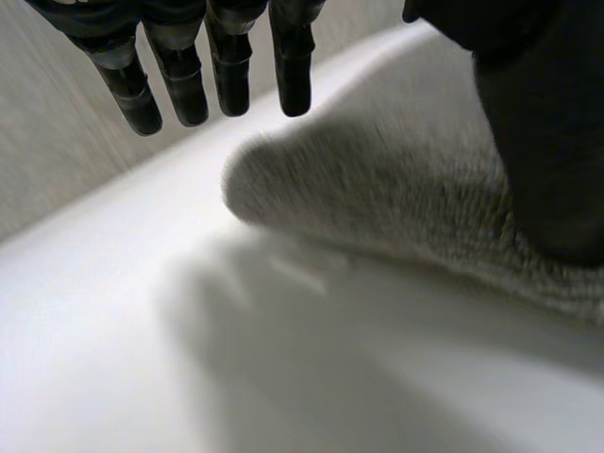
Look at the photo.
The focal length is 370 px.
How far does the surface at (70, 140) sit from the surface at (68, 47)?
about 5.2 in
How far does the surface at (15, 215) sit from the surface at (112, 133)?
about 7.3 in
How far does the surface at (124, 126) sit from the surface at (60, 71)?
about 4.3 in
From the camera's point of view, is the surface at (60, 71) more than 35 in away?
no
